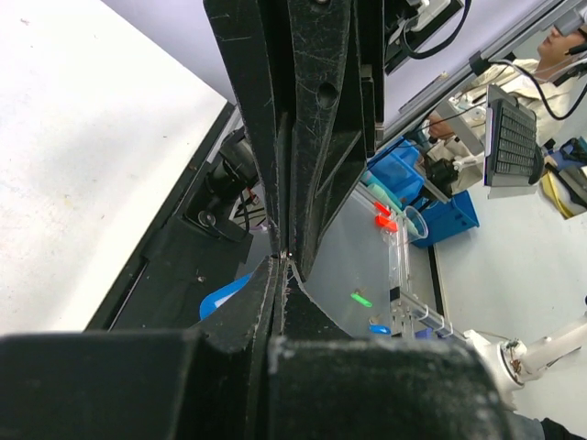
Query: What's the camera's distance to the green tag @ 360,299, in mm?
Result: 746
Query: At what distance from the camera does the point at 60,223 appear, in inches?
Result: 17.3
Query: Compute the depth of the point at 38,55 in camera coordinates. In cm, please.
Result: 53.3
